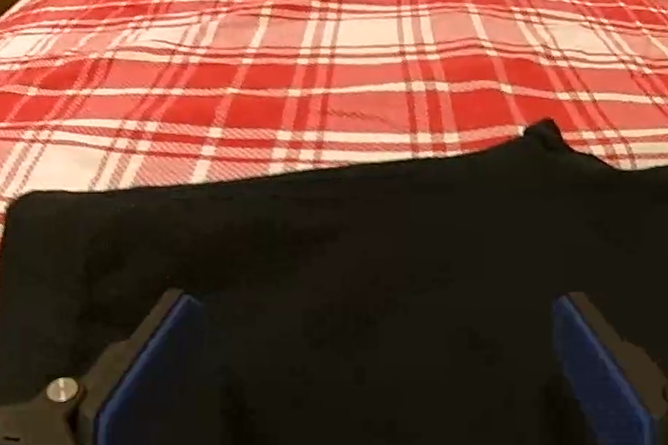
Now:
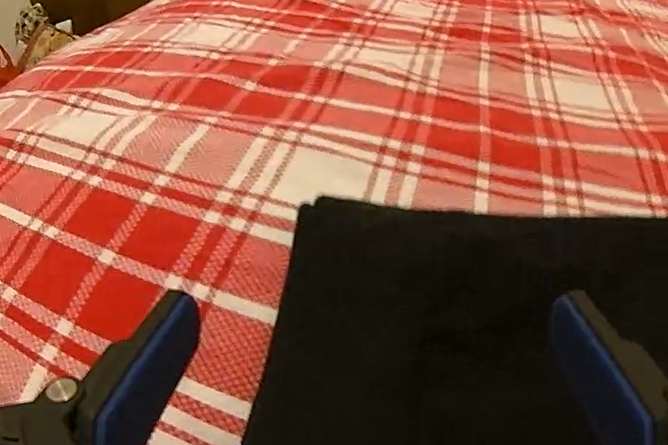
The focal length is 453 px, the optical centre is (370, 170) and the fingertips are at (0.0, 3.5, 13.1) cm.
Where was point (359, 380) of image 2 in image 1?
[40, 358]
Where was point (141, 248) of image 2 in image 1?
out of view
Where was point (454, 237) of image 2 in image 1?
[120, 213]
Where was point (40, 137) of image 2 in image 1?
out of view
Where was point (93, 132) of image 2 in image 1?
out of view
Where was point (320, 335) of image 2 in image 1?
[13, 319]
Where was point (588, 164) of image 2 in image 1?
[341, 109]
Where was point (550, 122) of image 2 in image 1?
[315, 69]
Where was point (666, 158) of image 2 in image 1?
[450, 87]
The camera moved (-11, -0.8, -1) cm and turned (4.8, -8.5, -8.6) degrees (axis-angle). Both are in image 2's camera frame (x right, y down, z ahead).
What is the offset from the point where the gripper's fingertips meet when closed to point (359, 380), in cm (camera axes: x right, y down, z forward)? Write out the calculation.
Match in image 1: (40, 358)
Lens distortion: too large to triangulate
Depth ≈ 14.7 cm
Right of the camera ≈ -0.4 cm
Down from the camera ≈ 7.4 cm
From the fingertips = (right, down, depth) − fingertips = (-0.4, 7.4, 14.7) − (0.0, 3.5, 13.1) = (-0.4, 3.9, 1.6) cm
Would the fingertips close on that exact spot? no
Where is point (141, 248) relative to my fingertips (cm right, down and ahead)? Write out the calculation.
Match in image 1: out of view, so can't triangulate
Depth ≈ 18.7 cm
Right of the camera ≈ -10.5 cm
Down from the camera ≈ 3.6 cm
From the fingertips = (right, down, depth) − fingertips = (-10.5, 3.6, 18.7) − (0.0, 3.5, 13.1) = (-10.5, 0.1, 5.6) cm
Would the fingertips close on that exact spot? no
